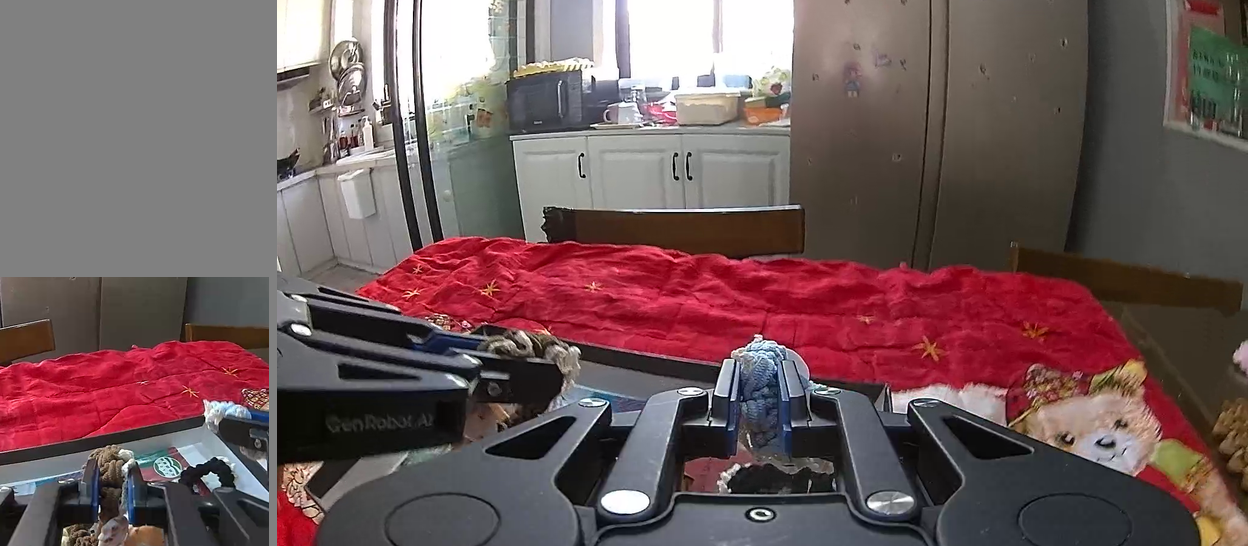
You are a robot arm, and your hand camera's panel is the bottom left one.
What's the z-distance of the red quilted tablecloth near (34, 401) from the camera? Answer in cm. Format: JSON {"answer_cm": 38.8}
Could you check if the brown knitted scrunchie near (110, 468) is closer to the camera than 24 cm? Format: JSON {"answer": true}
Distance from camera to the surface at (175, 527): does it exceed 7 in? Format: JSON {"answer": false}
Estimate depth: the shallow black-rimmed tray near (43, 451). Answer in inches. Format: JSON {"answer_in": 10.8}
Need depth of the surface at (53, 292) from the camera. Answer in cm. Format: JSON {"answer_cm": 119.1}
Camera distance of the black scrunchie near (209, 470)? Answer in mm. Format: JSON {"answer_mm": 289}
